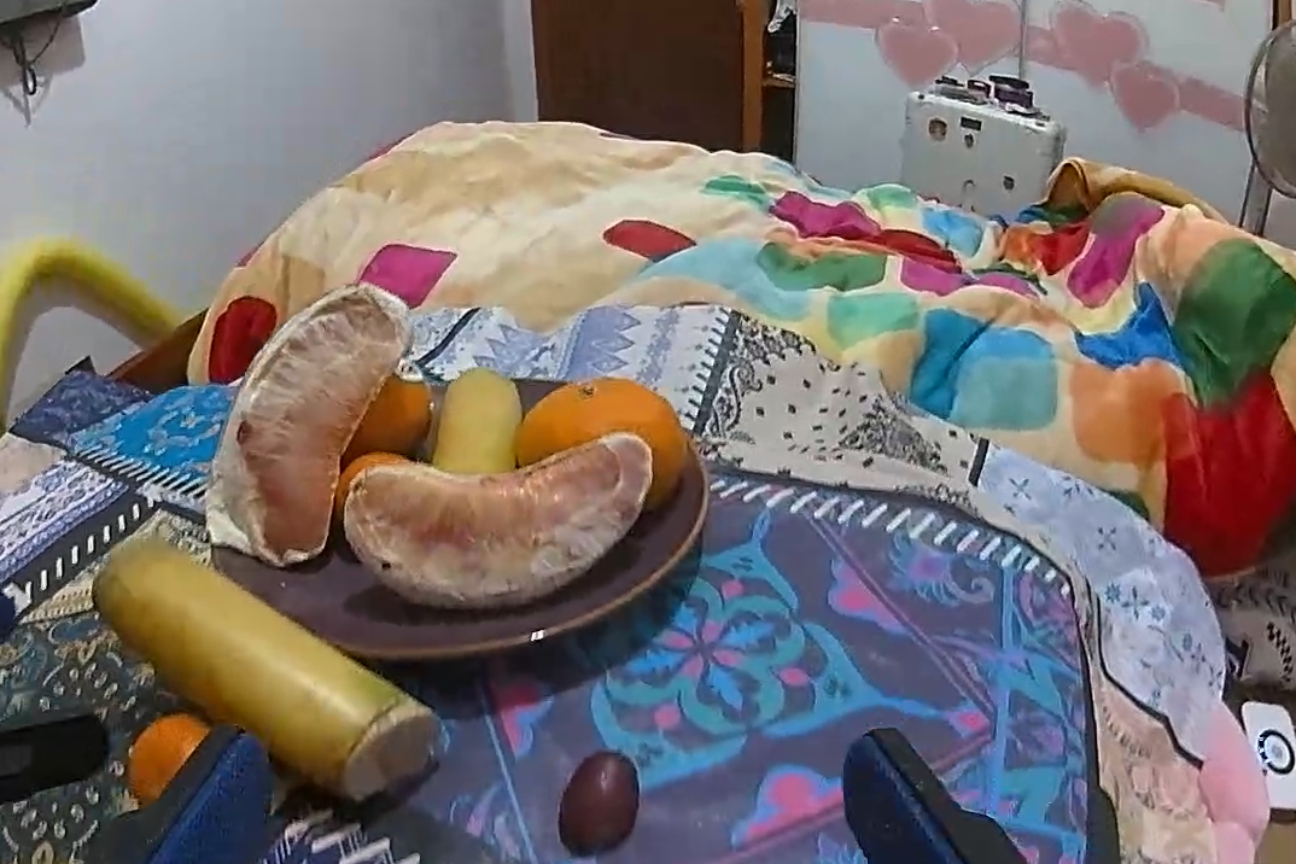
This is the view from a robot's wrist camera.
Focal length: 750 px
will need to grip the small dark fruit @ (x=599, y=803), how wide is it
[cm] 2.1 centimetres
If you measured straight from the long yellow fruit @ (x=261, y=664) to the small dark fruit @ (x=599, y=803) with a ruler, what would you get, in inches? 3.8 inches
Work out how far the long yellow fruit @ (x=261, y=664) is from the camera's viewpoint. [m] 0.188 metres
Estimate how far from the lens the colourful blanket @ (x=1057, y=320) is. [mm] 533 millimetres
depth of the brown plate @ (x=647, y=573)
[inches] 9.5 inches
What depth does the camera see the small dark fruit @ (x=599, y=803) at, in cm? 18.5 centimetres
